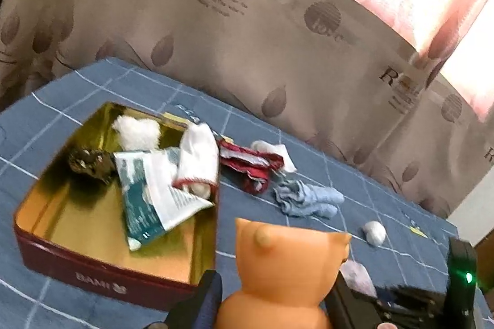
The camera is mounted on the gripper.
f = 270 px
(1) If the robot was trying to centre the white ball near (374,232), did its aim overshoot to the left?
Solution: yes
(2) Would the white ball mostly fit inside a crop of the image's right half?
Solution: yes
